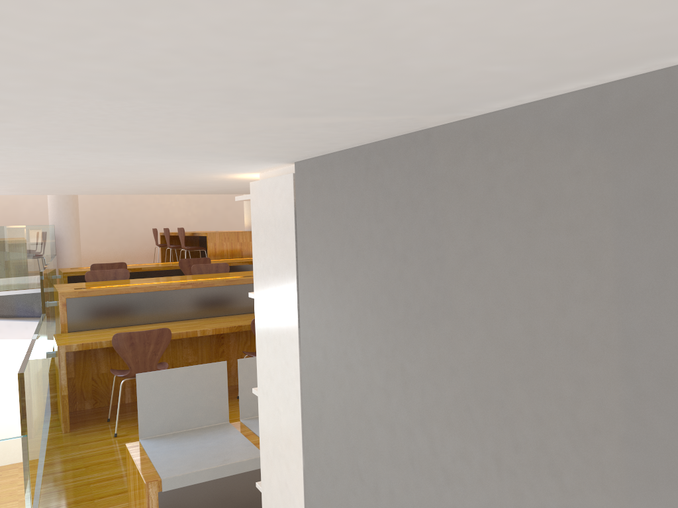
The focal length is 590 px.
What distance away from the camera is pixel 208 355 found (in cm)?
497

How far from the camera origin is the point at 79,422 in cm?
423

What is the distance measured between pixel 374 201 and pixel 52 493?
2795 millimetres

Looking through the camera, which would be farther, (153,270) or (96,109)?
(153,270)

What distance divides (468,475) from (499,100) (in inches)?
25.0

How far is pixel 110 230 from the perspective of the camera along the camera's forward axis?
36.1 ft

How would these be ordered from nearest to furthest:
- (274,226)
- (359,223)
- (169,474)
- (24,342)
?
(359,223)
(274,226)
(169,474)
(24,342)

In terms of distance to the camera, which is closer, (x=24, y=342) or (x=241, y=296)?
(x=241, y=296)

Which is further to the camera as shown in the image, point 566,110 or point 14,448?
point 14,448

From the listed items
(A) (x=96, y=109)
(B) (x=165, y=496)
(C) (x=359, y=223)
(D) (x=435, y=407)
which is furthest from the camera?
(B) (x=165, y=496)

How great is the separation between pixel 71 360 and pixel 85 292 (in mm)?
529

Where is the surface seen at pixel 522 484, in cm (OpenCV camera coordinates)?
(29, 36, 91)

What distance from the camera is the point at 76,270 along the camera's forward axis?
266 inches

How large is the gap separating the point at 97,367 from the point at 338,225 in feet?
12.4

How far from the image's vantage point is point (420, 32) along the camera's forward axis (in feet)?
1.73

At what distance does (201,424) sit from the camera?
304 centimetres

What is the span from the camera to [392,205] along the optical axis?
119 cm

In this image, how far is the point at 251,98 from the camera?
781 millimetres

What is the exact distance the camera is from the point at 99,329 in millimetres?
4565

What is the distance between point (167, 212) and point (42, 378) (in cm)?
808

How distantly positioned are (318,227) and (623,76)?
2.90 feet

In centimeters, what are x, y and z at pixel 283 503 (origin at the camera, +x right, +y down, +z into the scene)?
(-17, 77, 180)

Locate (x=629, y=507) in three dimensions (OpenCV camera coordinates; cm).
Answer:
(37, 32, 75)
